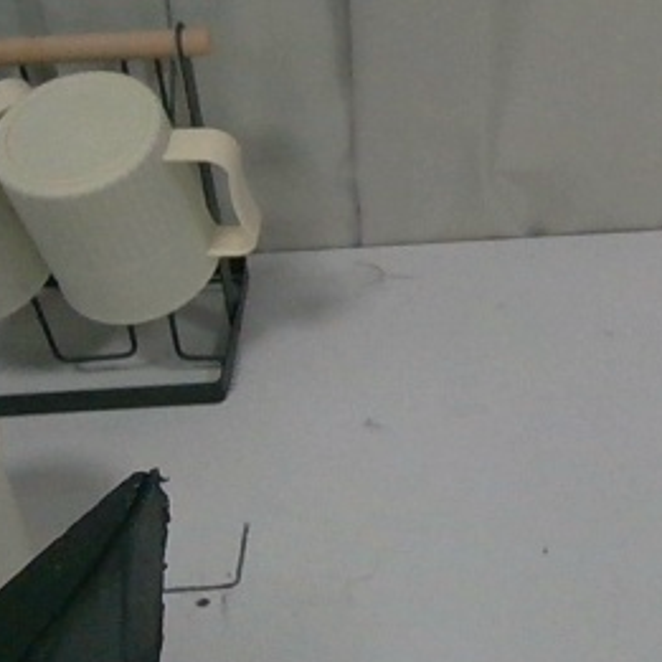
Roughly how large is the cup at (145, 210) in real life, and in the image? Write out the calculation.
Actual span ≈ 11.6 cm
Edges: (68, 77), (194, 294)
Span in pixels = √((194 − 68)² + (294 − 77)²) = 251 px
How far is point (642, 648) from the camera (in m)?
0.39
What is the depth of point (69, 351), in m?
0.54
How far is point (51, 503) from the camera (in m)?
0.46
